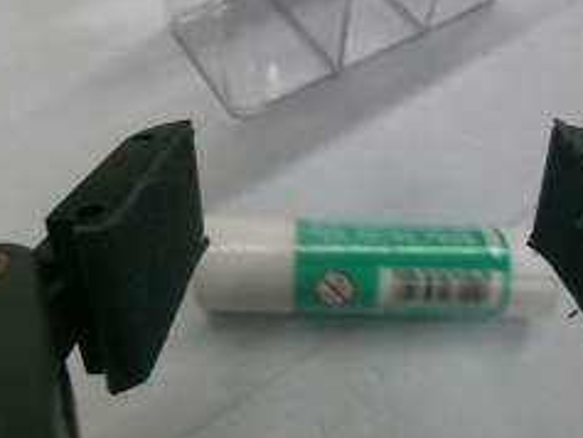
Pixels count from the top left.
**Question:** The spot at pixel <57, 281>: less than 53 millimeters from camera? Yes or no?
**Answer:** no

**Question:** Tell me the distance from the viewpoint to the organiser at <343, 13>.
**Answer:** approx. 197 millimeters

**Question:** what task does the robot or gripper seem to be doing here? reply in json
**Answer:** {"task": "lining up the gripper to pick up the object lying between its jaws"}

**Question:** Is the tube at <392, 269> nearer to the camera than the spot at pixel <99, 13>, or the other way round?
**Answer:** the tube at <392, 269>

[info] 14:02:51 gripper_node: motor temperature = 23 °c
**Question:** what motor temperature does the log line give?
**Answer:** the log line gives a motor temperature of 23 °c.

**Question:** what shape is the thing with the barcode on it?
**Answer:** a cylinder

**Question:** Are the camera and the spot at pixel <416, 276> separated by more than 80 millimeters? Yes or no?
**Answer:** yes

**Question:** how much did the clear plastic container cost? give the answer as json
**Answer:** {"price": null, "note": "can't tell from the photo"}

